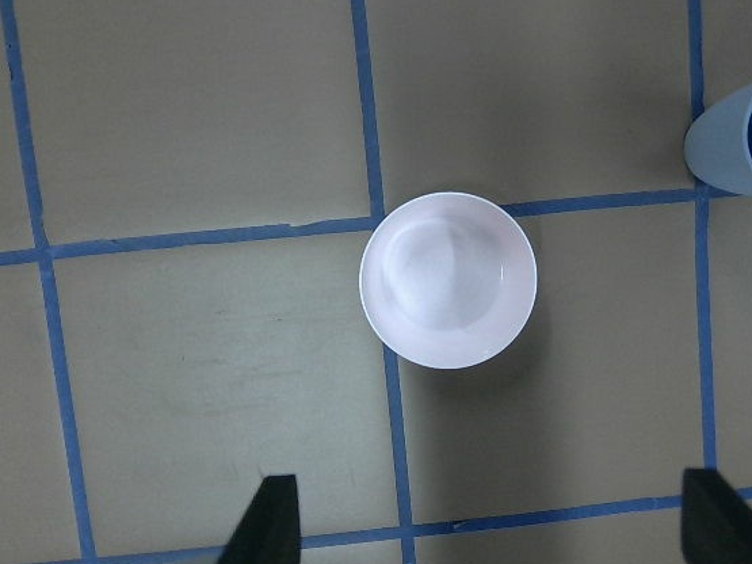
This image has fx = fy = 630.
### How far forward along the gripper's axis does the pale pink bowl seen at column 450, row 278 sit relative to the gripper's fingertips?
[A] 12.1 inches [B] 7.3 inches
A

